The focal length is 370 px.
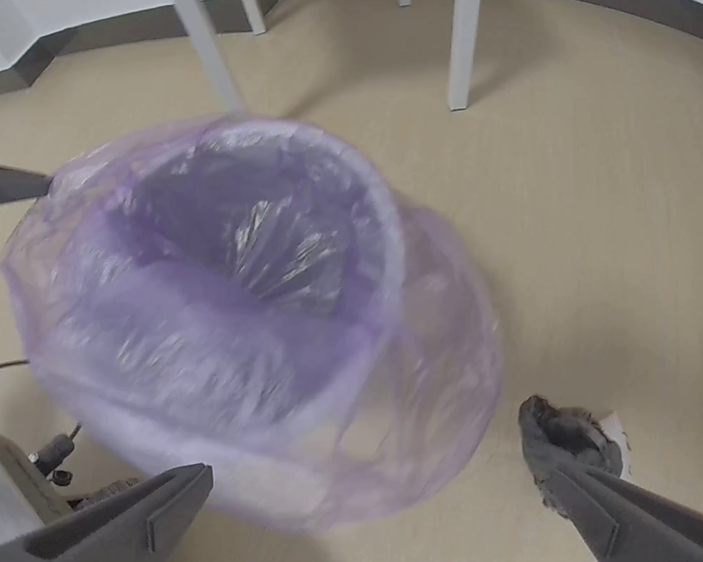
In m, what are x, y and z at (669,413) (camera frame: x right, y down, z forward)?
(0.378, 0.157, 0.331)

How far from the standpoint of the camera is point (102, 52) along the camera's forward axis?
840 mm

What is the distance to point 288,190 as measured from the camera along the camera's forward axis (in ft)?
0.87

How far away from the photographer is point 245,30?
72.6 cm

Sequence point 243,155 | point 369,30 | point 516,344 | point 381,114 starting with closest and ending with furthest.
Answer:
1. point 243,155
2. point 516,344
3. point 381,114
4. point 369,30

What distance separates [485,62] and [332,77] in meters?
0.28

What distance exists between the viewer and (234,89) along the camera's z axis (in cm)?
46.7

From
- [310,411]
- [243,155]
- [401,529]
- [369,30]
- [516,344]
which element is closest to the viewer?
[310,411]

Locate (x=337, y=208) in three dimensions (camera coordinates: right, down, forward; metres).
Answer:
(-0.009, -0.049, 0.248)

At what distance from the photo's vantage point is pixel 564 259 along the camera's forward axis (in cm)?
42.6

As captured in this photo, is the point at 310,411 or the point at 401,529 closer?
the point at 310,411

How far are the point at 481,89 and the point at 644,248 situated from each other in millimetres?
364

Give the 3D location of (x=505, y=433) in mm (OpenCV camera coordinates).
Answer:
(167, 166, 362)

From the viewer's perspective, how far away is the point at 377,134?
1.791 feet

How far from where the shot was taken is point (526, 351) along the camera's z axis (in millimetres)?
392

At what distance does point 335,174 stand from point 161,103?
65.1 cm

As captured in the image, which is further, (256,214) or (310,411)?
(256,214)

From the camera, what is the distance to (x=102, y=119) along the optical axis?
69.3cm

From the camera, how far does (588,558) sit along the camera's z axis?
0.29 meters

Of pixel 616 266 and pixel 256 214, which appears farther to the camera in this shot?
pixel 616 266

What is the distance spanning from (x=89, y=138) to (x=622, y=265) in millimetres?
998

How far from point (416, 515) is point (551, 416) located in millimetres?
198

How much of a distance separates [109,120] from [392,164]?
2.080 feet
